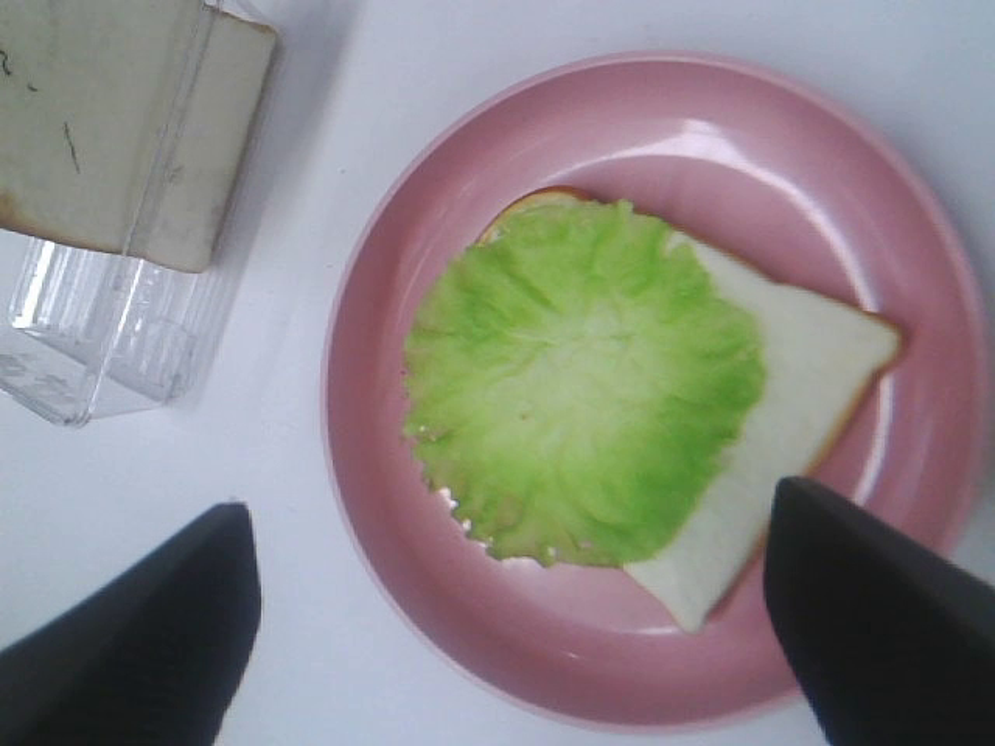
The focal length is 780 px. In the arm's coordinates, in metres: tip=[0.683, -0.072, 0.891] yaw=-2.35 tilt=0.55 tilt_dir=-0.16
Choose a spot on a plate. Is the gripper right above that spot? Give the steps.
Plate: pixel (723, 148)
Where the gripper would land: (624, 475)
Offset right in the picture ≈ 0.030 m
Offset up in the picture ≈ 0.104 m
Picture right, in the arm's axes = (cos(yaw), sin(yaw)) = (cos(-2.35), sin(-2.35)) = (-0.703, -0.711)
Picture up, in the arm's axes = (-sin(yaw), cos(yaw)) = (0.711, -0.703)
Move = offset right · picture right + offset up · picture up = 0.030 · (-0.703, -0.711) + 0.104 · (0.711, -0.703) = (0.053, -0.094) m
Goal = tip + move = (0.683, -0.072) + (0.053, -0.094) = (0.736, -0.166) m
Length of the move = √(0.053² + (-0.094)²) = 0.108 m
Lined up (within 0.02 m)? 0.108 ≥ 0.02, so no
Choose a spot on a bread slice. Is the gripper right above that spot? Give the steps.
Bread slice: pixel (827, 348)
Where the gripper would land: (624, 475)
Offset right in the picture ≈ 0.058 m
Offset up in the picture ≈ 0.039 m
Picture right, in the arm's axes = (cos(yaw), sin(yaw)) = (cos(-2.35), sin(-2.35)) = (-0.703, -0.711)
Picture up, in the arm's axes = (-sin(yaw), cos(yaw)) = (0.711, -0.703)
Move = offset right · picture right + offset up · picture up = 0.058 · (-0.703, -0.711) + 0.039 · (0.711, -0.703) = (-0.013, -0.069) m
Goal = tip + move = (0.683, -0.072) + (-0.013, -0.069) = (0.670, -0.141) m
Length of the move = √((-0.013)² + (-0.069)²) = 0.070 m
Lined up (within 0.02 m)? 0.070 ≥ 0.02, so no
